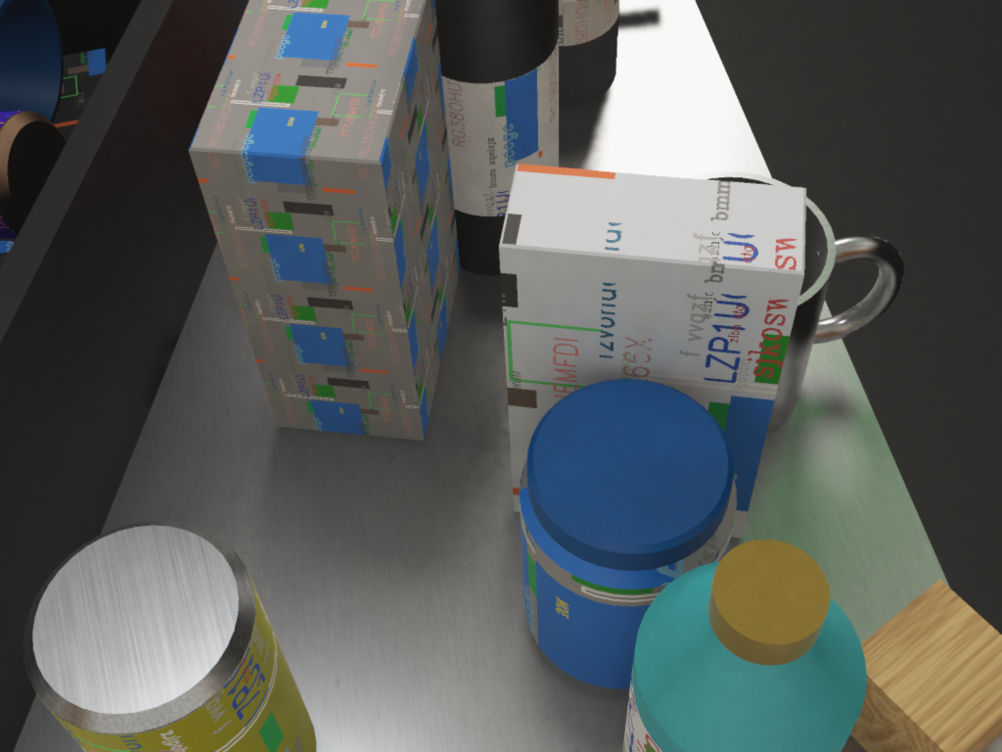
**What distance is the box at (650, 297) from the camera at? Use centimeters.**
39.1 cm

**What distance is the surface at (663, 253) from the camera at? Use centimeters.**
37.9 cm

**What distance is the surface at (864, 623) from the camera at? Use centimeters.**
47.8 cm

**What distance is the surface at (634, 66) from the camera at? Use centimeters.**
67.1 cm

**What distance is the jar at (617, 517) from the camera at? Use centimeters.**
38.8 cm

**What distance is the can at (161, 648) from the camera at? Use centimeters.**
35.1 cm

